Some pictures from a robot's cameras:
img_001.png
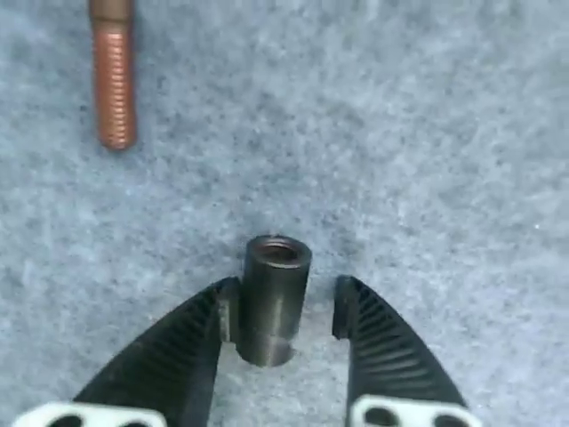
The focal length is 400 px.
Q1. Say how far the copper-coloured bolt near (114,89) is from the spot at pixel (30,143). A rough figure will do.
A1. 0.03 m

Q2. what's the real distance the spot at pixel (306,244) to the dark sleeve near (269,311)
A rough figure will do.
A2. 0.02 m

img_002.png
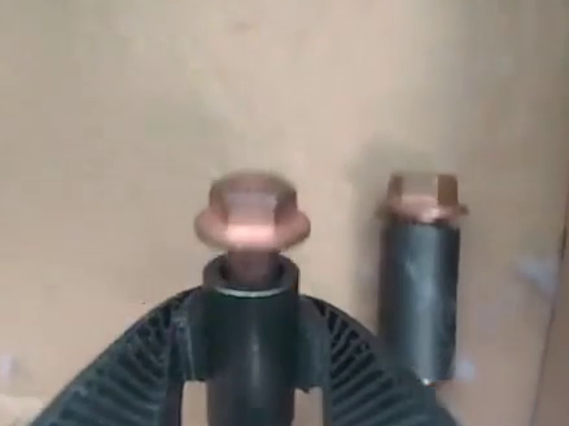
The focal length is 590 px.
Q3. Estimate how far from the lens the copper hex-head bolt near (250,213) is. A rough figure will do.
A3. 0.11 m

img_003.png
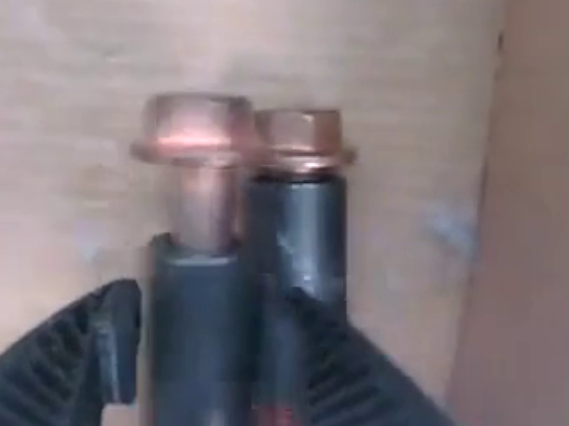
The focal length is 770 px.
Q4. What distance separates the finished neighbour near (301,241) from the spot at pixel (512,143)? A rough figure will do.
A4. 0.04 m

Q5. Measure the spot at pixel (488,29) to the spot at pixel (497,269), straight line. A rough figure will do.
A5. 0.04 m

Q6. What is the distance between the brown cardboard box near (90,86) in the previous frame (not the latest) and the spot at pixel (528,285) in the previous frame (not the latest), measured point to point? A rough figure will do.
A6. 0.13 m

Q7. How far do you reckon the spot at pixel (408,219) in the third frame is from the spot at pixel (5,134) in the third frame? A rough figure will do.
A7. 0.08 m

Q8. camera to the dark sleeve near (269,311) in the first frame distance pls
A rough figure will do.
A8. 0.10 m

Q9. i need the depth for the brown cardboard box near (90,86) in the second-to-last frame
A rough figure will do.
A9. 0.17 m

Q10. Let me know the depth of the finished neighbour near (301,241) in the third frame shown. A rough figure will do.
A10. 0.13 m

